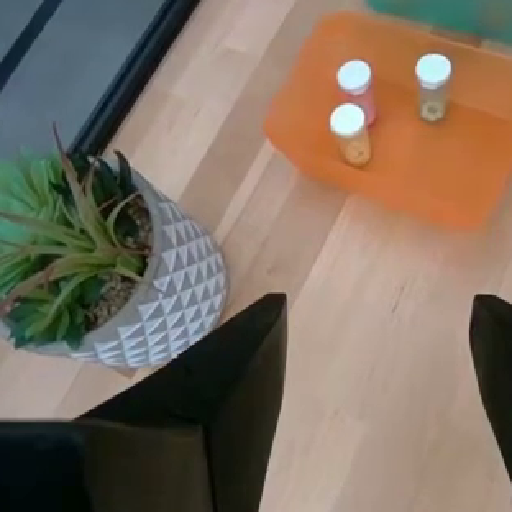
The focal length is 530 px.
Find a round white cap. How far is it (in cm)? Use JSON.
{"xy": [355, 73], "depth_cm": 41.6}
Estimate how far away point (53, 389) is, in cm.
44.2
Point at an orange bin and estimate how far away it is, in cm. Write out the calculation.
Location: (435, 173)
Edge pixels: (369, 198), (430, 35)
Size in pixels = √((430 − 369)² + (198 − 35)²) = 174 px
Physical size ≈ 13.5 cm
Distance = focal length × physical size / size in pixels = 530 × 13.5 / 174 = 41.1 cm
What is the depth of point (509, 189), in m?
0.429
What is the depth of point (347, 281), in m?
0.428
